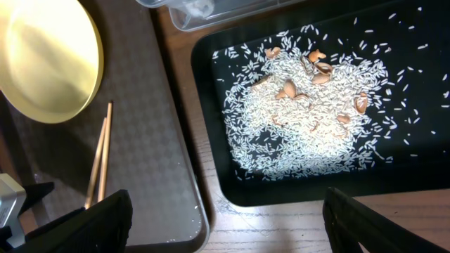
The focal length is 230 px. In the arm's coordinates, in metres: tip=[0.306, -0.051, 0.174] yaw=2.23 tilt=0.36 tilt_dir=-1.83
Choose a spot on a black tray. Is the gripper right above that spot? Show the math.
Black tray: pixel (419, 173)
Spot straight below the gripper: (258, 133)
Gap right in the image ≈ 0.164 m
Gap up in the image ≈ -0.031 m
Image right, in the arm's axes = (cos(yaw), sin(yaw)) = (cos(2.23), sin(2.23)) = (-0.612, 0.790)
Image up, in the arm's axes = (-sin(yaw), cos(yaw)) = (-0.790, -0.612)
Move = gap right × image right + gap up × image up = 0.164 × (-0.612, 0.790) + (-0.031) × (-0.790, -0.612) = (-0.076, 0.149) m
Goal = tip + move = (0.306, -0.051) + (-0.076, 0.149) = (0.230, 0.098) m
Length of the move = √((-0.076)² + 0.149²) = 0.167 m
Lined up (within 0.02 m)? 0.167 ≥ 0.02, so no
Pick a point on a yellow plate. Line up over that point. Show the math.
Yellow plate: pixel (50, 42)
Spot straight below the gripper: (258, 133)
Gap right in the image ≈ -0.289 m
Gap up in the image ≈ 0.117 m
Image right, in the arm's axes = (cos(yaw), sin(yaw)) = (cos(2.23), sin(2.23)) = (-0.612, 0.790)
Image up, in the arm's axes = (-sin(yaw), cos(yaw)) = (-0.790, -0.612)
Move = gap right × image right + gap up × image up = -0.289 × (-0.612, 0.790) + 0.117 × (-0.790, -0.612) = (0.084, -0.300) m
Goal = tip + move = (0.306, -0.051) + (0.084, -0.300) = (0.390, -0.351) m
Length of the move = √(0.084² + (-0.300)²) = 0.312 m
Lined up before moving (within 0.02 m)? 0.312 ≥ 0.02, so no
